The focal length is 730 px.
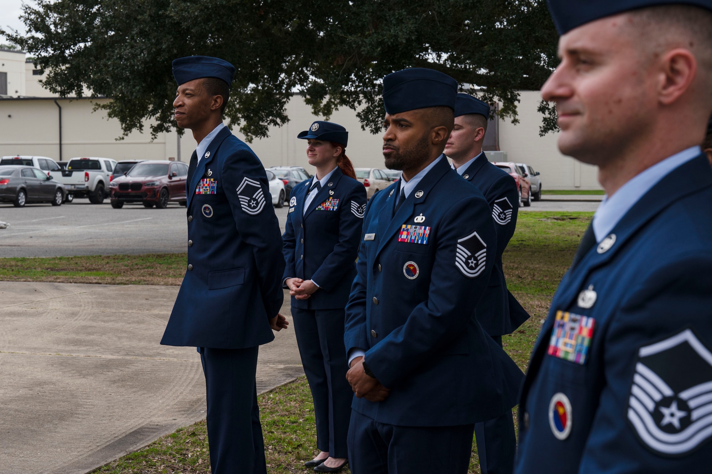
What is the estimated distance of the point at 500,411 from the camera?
254 cm

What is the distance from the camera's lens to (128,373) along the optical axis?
19.9ft

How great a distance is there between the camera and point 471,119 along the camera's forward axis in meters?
4.42

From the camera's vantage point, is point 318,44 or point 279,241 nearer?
point 279,241

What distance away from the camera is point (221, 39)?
42.1 feet

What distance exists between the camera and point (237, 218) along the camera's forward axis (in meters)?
3.49

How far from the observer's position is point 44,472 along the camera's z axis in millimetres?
4066

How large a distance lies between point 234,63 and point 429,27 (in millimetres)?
3633

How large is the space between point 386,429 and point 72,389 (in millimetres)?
3931

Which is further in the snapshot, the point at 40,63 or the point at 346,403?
the point at 40,63

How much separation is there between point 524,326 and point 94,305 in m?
5.16

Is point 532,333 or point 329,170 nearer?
point 329,170

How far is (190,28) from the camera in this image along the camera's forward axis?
11445 mm

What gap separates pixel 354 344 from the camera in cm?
269

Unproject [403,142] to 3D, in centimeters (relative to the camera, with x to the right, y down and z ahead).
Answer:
(18, -35, 269)

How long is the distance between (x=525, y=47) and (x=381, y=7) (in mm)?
2287

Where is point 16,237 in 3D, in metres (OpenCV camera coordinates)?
(-8.18, 0.00, 17.59)

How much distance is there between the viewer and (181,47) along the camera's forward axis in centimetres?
1198

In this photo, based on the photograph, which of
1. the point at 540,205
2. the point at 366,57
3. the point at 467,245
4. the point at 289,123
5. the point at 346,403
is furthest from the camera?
the point at 289,123

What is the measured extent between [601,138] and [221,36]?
40.7ft

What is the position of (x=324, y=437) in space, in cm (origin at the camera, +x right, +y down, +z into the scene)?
(-20, 125, 455)

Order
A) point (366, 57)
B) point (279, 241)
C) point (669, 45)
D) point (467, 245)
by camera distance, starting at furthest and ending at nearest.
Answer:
point (366, 57)
point (279, 241)
point (467, 245)
point (669, 45)

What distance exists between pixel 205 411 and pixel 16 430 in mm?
1221
